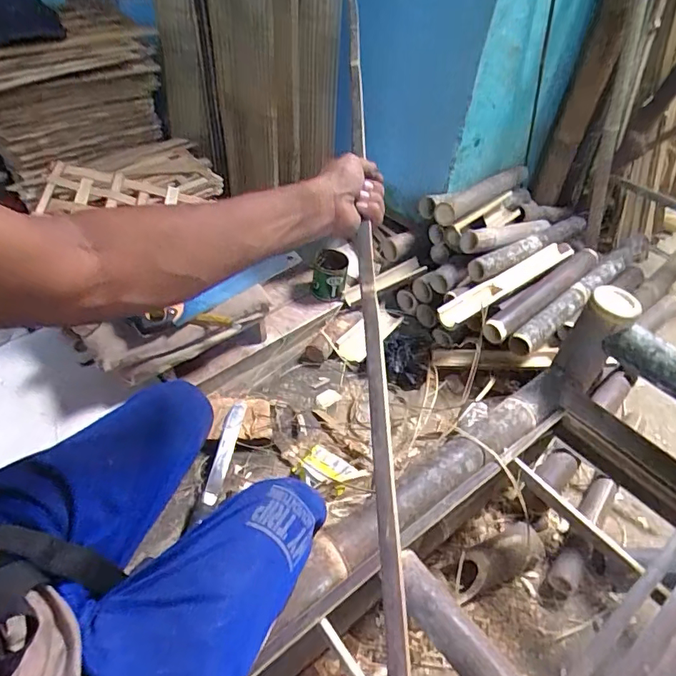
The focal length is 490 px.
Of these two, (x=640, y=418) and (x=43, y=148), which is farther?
(x=640, y=418)

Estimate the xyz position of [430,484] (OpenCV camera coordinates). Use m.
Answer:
(0.135, 0.214, 0.714)

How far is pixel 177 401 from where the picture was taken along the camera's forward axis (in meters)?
0.699

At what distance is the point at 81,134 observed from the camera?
1.113 meters

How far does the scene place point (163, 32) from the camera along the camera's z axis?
53.11 inches

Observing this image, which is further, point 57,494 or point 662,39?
point 662,39

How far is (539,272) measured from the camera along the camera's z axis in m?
1.343

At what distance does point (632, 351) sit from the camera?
2.573 ft

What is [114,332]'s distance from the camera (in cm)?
105.1

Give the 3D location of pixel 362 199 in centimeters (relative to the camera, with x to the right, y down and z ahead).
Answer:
(2.8, -15.5, 55.0)

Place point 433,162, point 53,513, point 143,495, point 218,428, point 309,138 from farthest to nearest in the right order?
point 309,138 > point 433,162 > point 218,428 > point 143,495 > point 53,513

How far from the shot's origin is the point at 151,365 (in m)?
1.059

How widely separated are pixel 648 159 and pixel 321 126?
1.261 meters

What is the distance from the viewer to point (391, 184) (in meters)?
1.596

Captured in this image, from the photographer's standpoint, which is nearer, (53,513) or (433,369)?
(53,513)

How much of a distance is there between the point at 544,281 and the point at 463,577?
783 millimetres

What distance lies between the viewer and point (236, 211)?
44.2cm

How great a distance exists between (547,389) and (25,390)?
1098mm

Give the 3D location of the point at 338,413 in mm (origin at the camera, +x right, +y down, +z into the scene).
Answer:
(1, 186, 1210)

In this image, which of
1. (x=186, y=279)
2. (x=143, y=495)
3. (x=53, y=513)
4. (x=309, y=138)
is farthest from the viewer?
(x=309, y=138)

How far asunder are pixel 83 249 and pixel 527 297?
1124 mm

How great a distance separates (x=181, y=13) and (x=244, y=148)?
50.4cm

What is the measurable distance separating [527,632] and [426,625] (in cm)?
42.5
